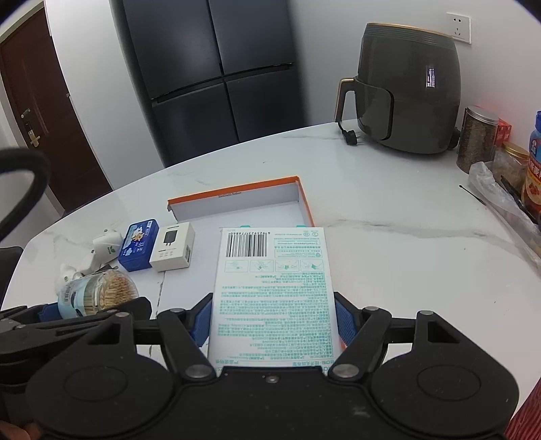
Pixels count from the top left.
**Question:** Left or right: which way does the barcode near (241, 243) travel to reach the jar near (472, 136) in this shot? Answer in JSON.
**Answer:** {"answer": "right"}

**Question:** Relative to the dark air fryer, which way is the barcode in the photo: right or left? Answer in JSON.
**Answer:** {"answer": "left"}

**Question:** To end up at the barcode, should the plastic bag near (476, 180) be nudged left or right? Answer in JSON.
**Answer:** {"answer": "left"}

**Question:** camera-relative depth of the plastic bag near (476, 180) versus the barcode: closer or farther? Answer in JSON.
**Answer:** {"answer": "farther"}

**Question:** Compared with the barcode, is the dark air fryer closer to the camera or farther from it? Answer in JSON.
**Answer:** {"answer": "farther"}

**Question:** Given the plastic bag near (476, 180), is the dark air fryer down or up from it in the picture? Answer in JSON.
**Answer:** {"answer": "up"}

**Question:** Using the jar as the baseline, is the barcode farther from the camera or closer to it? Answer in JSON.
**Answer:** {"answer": "closer"}

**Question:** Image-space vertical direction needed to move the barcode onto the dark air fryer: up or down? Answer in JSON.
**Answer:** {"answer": "up"}

